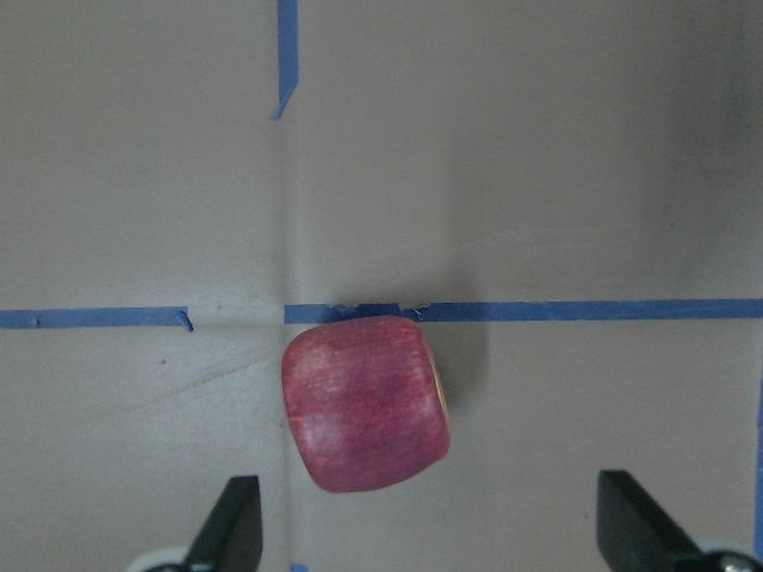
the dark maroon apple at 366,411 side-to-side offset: Left 1.9 cm
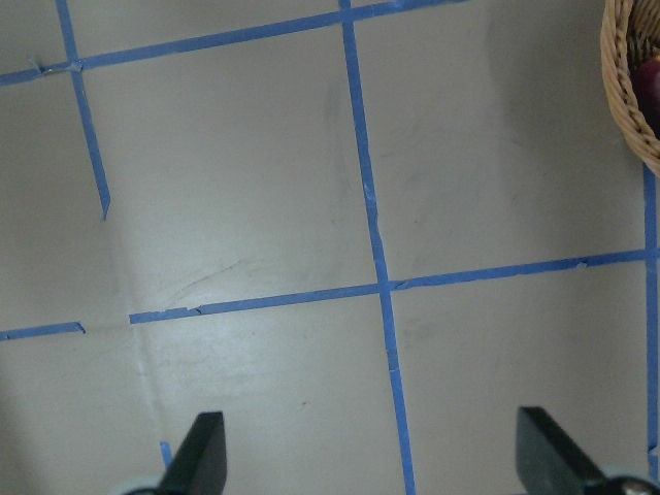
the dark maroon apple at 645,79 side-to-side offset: Right 22.7 cm
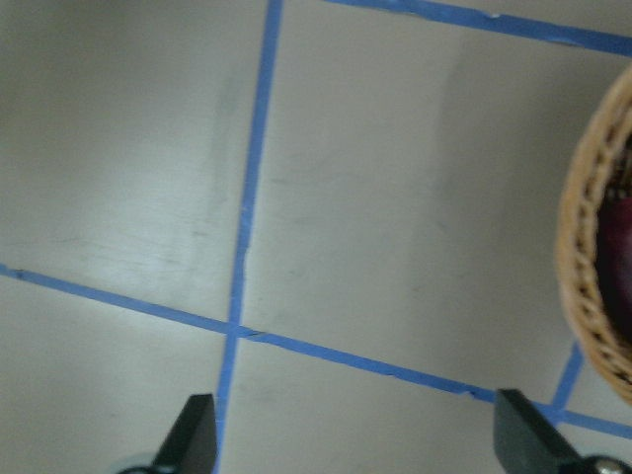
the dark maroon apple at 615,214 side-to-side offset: Right 13.7 cm
